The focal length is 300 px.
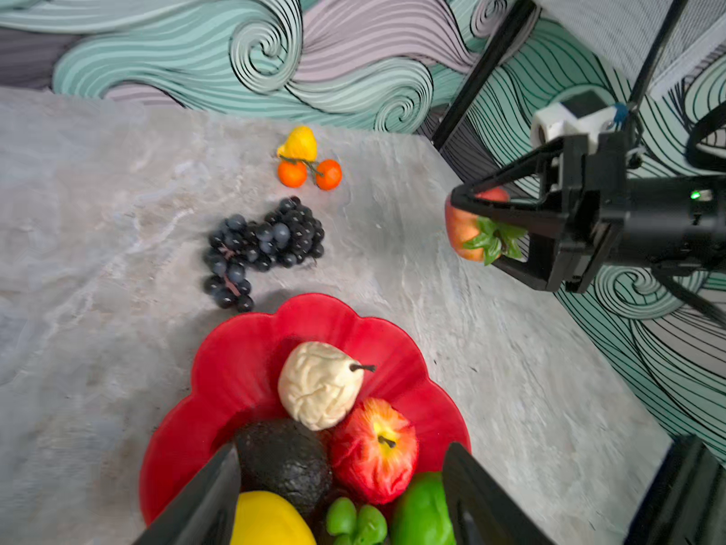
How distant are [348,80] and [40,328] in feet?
1.888

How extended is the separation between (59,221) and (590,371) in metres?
0.722

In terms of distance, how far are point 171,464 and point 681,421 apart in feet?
2.495

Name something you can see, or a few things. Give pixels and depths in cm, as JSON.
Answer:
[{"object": "red scalloped fruit bowl", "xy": [242, 364], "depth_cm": 24.9}, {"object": "dark avocado", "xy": [284, 460], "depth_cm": 20.5}]

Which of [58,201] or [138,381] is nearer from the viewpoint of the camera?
[138,381]

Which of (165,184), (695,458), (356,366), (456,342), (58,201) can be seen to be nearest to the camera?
(356,366)

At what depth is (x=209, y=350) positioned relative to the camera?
0.227 m

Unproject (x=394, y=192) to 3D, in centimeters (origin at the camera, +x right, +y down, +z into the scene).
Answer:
(5.6, -13.5, 56.6)

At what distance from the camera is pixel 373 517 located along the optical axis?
0.203 m

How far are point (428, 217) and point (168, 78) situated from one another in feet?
1.512

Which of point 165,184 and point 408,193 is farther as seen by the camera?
point 408,193

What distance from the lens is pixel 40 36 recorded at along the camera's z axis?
34.2cm

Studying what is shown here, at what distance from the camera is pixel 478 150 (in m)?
0.757

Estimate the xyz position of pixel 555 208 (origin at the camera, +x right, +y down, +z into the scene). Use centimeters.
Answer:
(12.1, -3.7, 20.4)

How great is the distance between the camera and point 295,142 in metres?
0.454

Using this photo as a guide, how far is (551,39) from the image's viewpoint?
622 millimetres

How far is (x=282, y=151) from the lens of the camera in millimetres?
468

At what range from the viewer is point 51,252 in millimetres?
261
